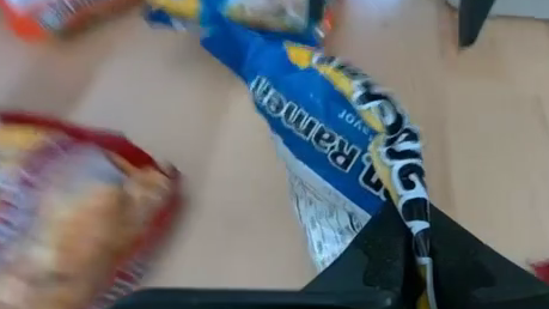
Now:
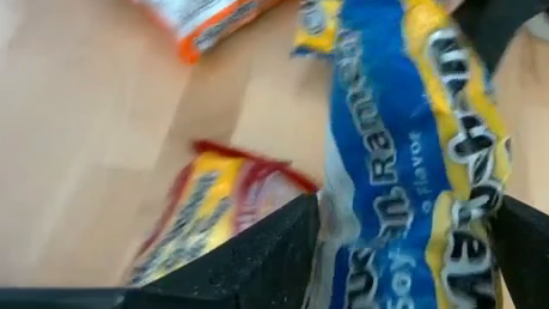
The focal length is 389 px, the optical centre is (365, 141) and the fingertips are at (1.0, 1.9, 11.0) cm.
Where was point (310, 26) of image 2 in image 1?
out of view
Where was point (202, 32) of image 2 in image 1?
[51, 6]
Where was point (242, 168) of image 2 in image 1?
[34, 137]
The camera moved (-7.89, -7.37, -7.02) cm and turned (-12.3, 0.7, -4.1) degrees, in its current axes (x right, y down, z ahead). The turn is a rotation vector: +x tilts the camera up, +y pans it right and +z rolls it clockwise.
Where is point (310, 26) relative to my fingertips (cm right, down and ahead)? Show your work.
In image 1: out of view, so can't triangulate
Depth ≈ 28.8 cm
Right of the camera = (x - centre x) × depth / focal length = (310 - 365) × 28.8 / 389 = -4.1 cm
Down from the camera = (y - centre y) × depth / focal length = (26 - 141) × 28.8 / 389 = -8.5 cm
Offset = (right, down, depth) - fingertips = (-4.1, -8.5, 28.8) - (1.0, 1.9, 11.0) = (-5.1, -10.4, 17.8) cm
Would the fingertips close on that exact spot? no
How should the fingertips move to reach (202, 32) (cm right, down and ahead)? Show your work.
In image 1: (51, 6)
Lens distortion: small
Without the rotation = (51, 6) rotated by (12.3, -0.7, 4.1) degrees = (21, -125)
Disparity in x = 21 - 202 = -181 px
Pixels from centre = 21 - 365 = -344 px
Depth = (focal length × move right - pixels from centre × move ahead) / disparity = (389 × (-7.89) - (-344) × (-7.02)) / (-181) = (-3069.21 - 2414.88) / (-181) = -5484.09 / (-181) = 30.3 cm
Right of the camera = (x - centre x) × depth / focal length = (202 - 365) × 30.3 / 389 = -12.7 cm
Down from the camera = (y - centre y) × depth / focal length = (32 - 141) × 30.3 / 389 = -8.5 cm
Offset = (right, down, depth) - fingertips = (-12.7, -8.5, 30.3) - (1.0, 1.9, 11.0) = (-13.7, -10.4, 19.3) cm
Would the fingertips close on that exact spot? no
